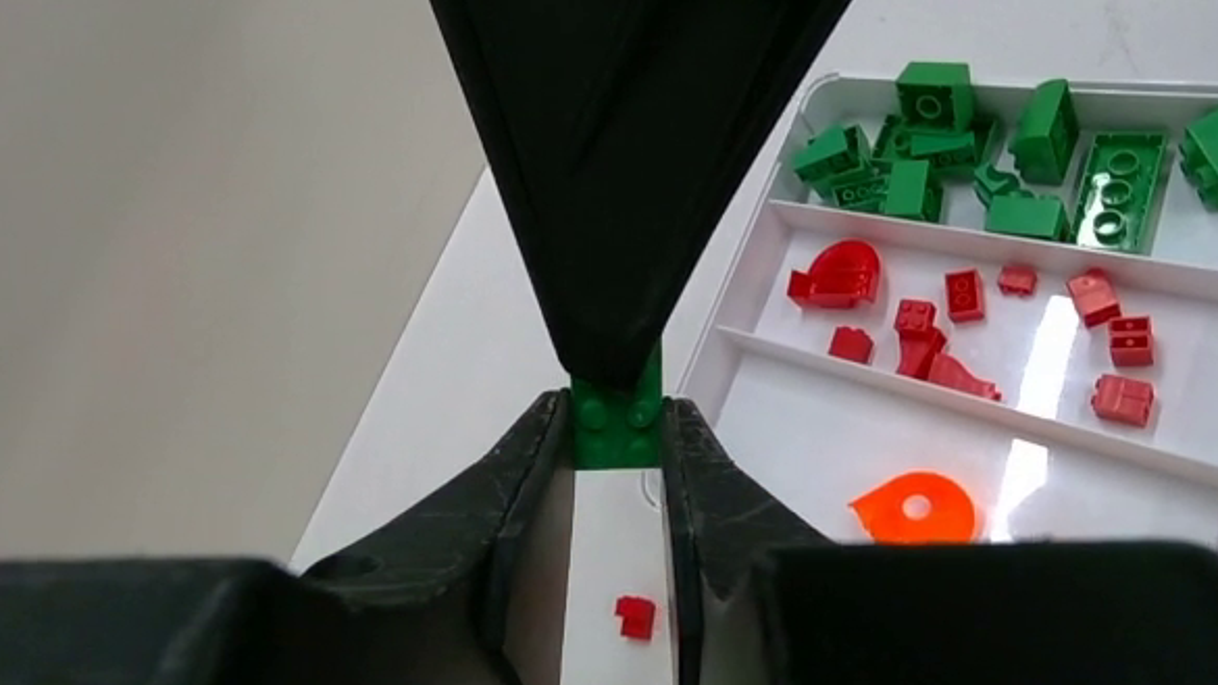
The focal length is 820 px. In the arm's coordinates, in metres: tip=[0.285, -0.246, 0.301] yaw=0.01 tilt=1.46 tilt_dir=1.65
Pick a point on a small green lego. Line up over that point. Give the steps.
Small green lego: at (613, 411)
Going straight down, the gripper lands at: (615, 412)
Error right in the image ≈ 0.004 m
Error up in the image ≈ -0.003 m
Image right, in the arm's axes = (cos(yaw), sin(yaw)) = (cos(0.01), sin(0.01)) = (1.000, 0.010)
Image up, in the arm's axes = (-sin(yaw), cos(yaw)) = (-0.010, 1.000)
Move = error right · image right + error up · image up = 0.004 · (1.000, 0.010) + (-0.003) · (-0.010, 1.000) = (0.004, -0.003) m
Goal = tip + move = (0.285, -0.246) + (0.004, -0.003) = (0.289, -0.249) m
Distance to move = √(0.004² + (-0.003)²) = 0.005 m
Lined up to begin with (within 0.02 m)? 0.005 < 0.02, so yes
